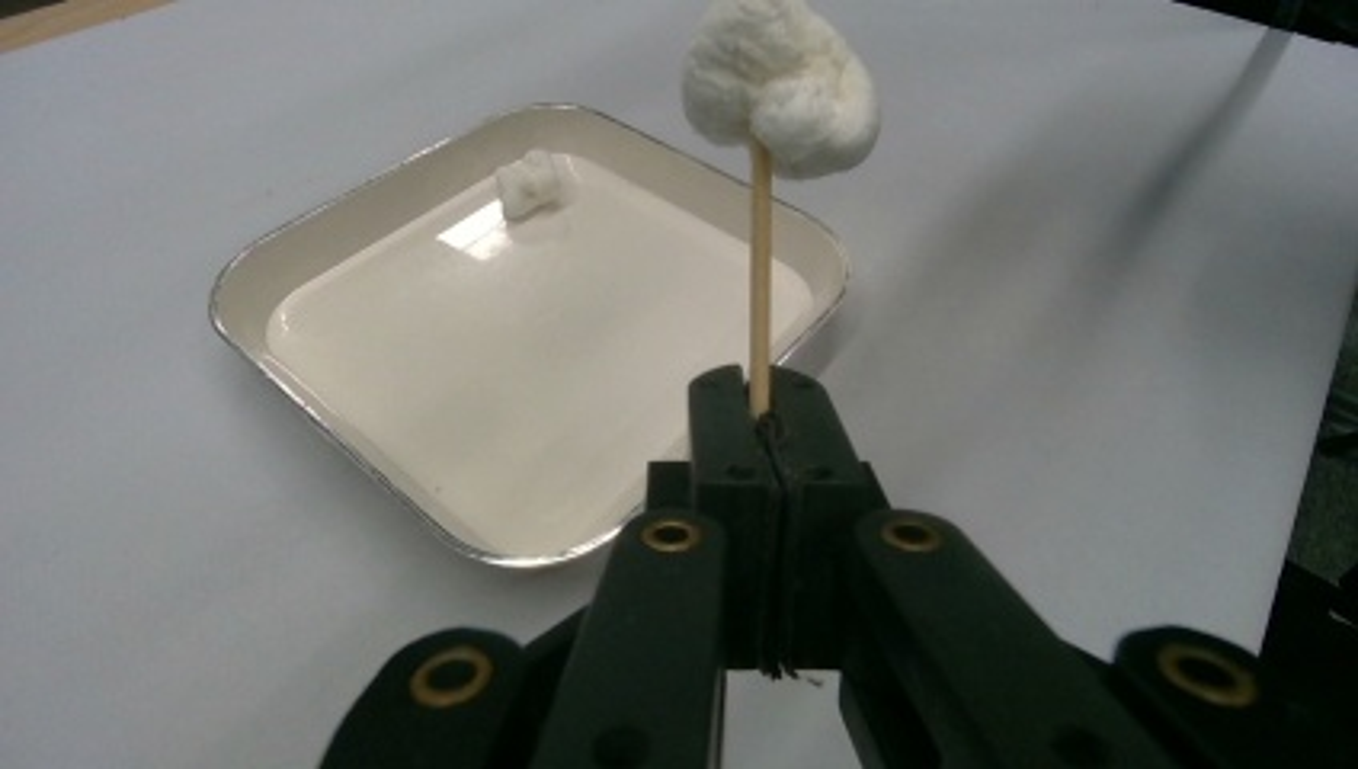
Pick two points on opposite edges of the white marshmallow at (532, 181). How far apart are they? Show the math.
Real size ≈ 2.1 cm
Edge pixels: (502, 197), (556, 170)
Apparent size = √((556 − 502)² + (197 − 170)²) = 60 px
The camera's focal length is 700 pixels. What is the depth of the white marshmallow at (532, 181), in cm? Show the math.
Distance from the camera = focal length × real size ÷ apparent size = 700 × 2.1 ÷ 60 = 24.5 cm
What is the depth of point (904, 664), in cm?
6.0
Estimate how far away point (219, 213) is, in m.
0.25
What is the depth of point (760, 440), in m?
0.09
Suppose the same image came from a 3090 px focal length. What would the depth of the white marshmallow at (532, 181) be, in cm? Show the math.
Distance from the camera = focal length × real size ÷ apparent size = 3090 × 2.1 ÷ 60 = 108.2 cm
